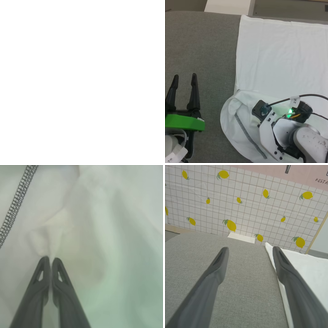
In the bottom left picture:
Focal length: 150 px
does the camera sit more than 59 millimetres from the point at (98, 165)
yes
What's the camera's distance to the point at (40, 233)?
106 millimetres
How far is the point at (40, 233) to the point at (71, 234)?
22 millimetres
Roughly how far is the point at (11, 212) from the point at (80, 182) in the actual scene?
55 millimetres
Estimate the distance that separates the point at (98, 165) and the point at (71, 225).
41 millimetres
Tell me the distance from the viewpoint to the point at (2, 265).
104 millimetres
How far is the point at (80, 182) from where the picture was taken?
103 millimetres
